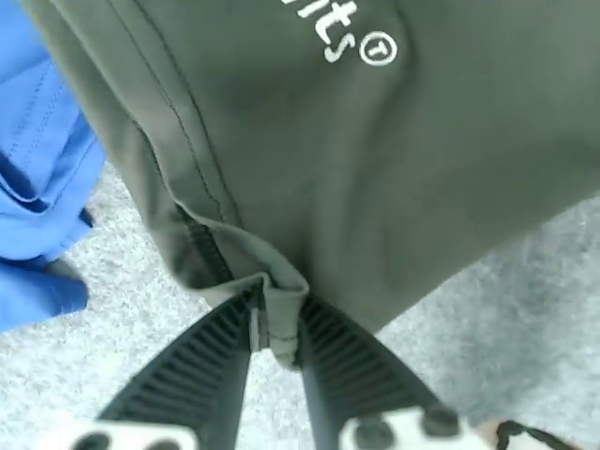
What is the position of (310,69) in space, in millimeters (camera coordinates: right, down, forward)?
(4, -55, 149)

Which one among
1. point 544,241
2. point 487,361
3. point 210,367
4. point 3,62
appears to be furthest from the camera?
point 487,361

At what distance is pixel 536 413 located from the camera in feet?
0.806

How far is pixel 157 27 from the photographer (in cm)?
13.7

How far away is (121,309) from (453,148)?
0.559ft

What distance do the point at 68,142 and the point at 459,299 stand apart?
0.625ft

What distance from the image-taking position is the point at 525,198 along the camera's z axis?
0.166m

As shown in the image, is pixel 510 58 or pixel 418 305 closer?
pixel 510 58

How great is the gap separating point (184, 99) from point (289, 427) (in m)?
0.191

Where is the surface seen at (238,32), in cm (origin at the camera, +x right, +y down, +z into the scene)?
(-2.0, -6.4, 14.1)

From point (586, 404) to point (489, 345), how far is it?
0.080m

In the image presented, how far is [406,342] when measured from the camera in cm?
22.3

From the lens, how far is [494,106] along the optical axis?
0.159 m

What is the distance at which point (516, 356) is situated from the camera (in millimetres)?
228

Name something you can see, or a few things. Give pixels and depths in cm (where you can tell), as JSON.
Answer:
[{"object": "blue shirt", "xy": [37, 179], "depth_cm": 17.1}, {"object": "olive shirt", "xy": [375, 159]}]

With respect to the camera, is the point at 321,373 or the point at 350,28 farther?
the point at 350,28

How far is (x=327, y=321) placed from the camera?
0.115m

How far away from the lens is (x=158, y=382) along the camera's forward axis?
8.9 cm
